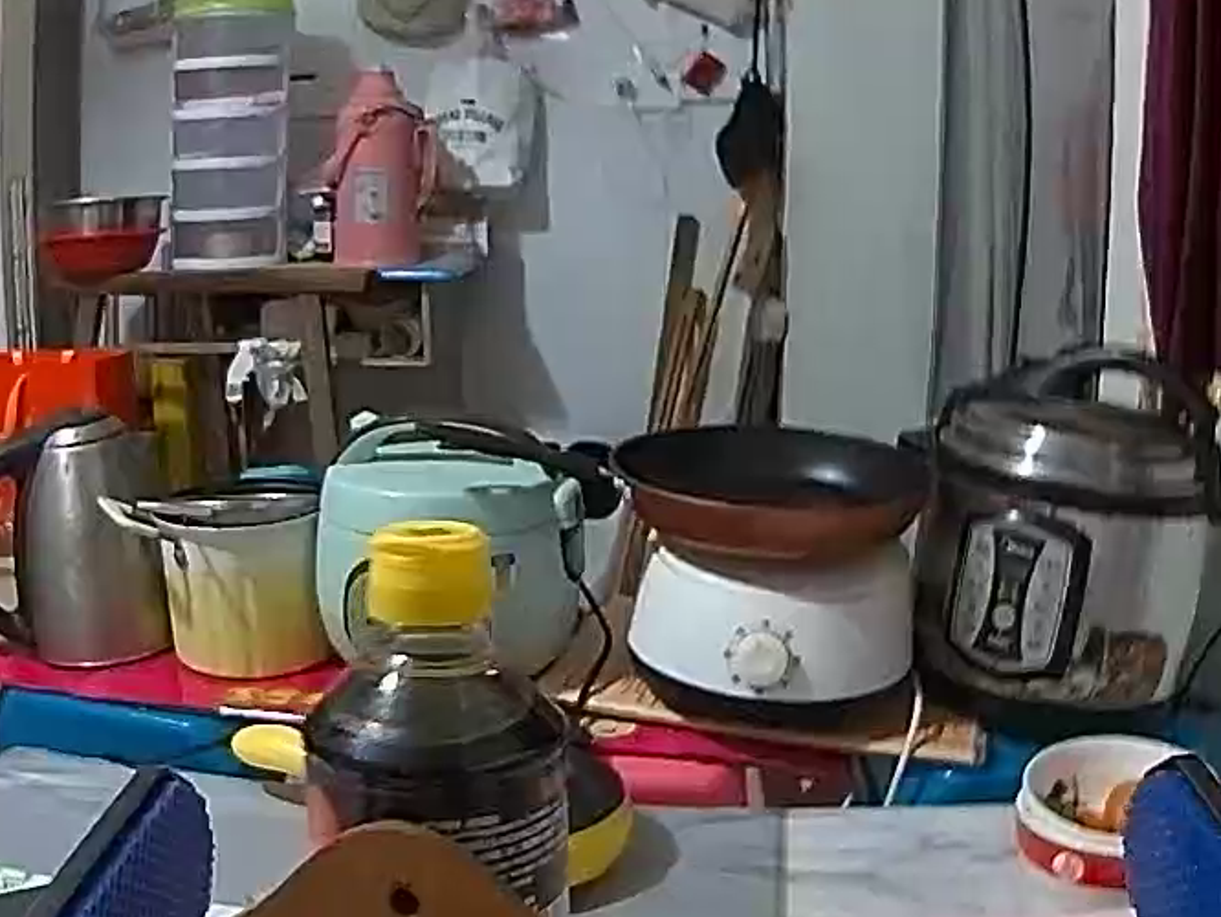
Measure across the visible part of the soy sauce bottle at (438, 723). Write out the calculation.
True size ≈ 7.1 cm
Edges: (307, 723), (565, 723)
Size in pixels = 565 - 307 = 258 px
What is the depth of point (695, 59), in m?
2.253
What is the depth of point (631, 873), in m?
0.633
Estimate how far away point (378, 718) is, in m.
0.285
